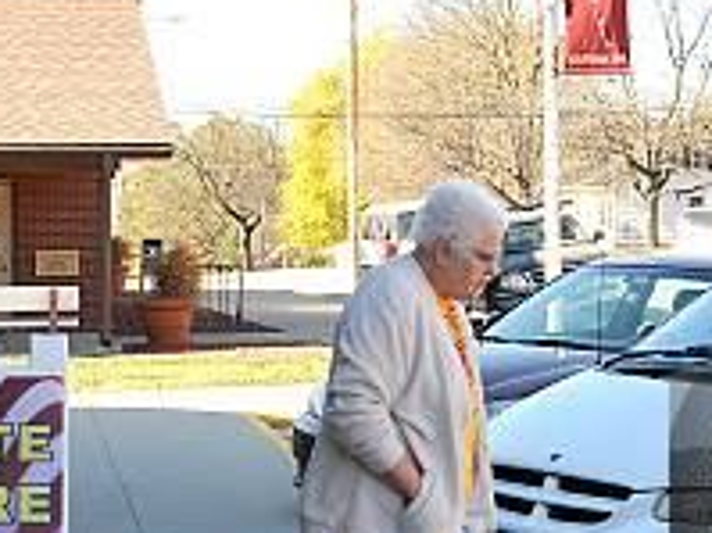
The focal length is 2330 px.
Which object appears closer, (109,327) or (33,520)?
(33,520)

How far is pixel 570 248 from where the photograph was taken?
4922 centimetres

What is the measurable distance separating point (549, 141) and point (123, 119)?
7146mm

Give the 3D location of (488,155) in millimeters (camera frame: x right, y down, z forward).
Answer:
(3678, -3080, 64744)

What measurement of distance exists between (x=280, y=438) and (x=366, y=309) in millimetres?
11589

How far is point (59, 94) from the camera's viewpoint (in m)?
32.7

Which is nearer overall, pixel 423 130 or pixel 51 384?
pixel 51 384

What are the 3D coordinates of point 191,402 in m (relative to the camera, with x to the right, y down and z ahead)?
(-1.49, 1.24, 21.29)

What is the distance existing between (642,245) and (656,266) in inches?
2140

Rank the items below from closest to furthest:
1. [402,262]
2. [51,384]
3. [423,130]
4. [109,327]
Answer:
[402,262] → [51,384] → [109,327] → [423,130]

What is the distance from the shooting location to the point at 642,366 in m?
9.32

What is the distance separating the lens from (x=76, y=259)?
3242 centimetres

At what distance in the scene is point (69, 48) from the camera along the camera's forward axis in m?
34.4

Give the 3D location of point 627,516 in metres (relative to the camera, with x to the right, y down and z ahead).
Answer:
(0.98, 0.90, 8.34)

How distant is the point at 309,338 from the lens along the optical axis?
32.6 metres

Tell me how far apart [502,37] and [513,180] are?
393 centimetres

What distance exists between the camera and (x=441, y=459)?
20.1 feet

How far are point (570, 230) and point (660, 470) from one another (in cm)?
4370

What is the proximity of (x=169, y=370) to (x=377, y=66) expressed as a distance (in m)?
44.7

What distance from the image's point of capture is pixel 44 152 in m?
31.1

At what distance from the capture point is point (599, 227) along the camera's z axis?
62982 mm

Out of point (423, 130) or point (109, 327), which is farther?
point (423, 130)

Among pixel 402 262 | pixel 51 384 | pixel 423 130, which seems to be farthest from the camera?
pixel 423 130
